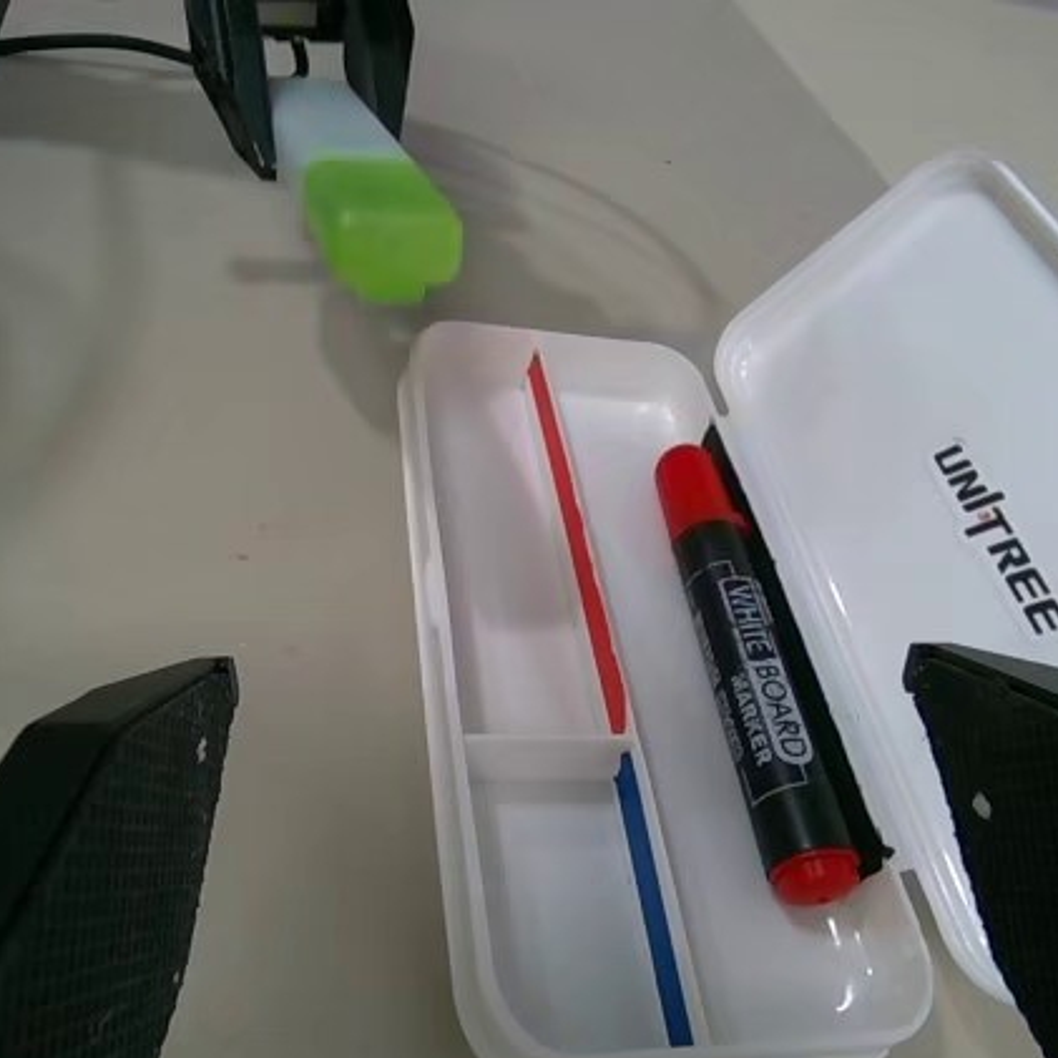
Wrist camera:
What is the depth value of the red marker located at x=802, y=840, in m? Number only. 0.199
How wide do my fingers need to spread to hold the red marker located at x=802, y=840, in m? Number only. 0.016
